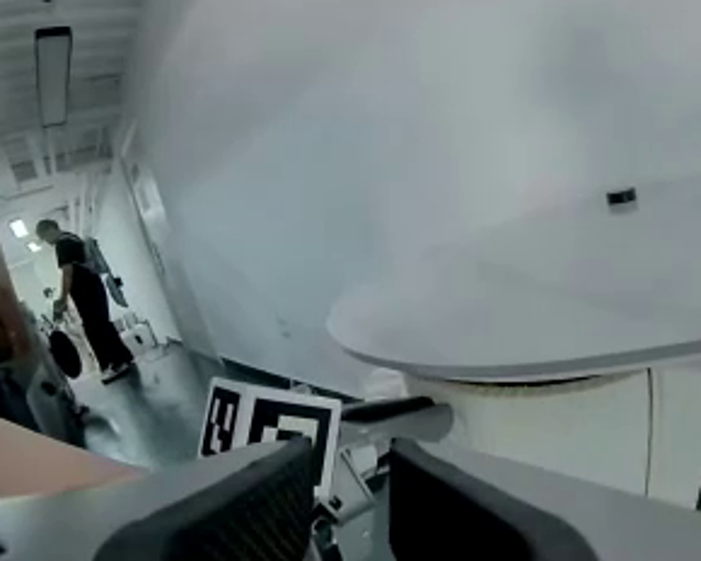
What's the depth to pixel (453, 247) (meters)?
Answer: 0.644
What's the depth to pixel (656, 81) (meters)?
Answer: 0.475
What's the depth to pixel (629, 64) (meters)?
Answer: 0.495
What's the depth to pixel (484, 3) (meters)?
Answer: 0.630
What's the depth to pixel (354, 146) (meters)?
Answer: 1.046
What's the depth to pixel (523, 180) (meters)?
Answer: 0.732
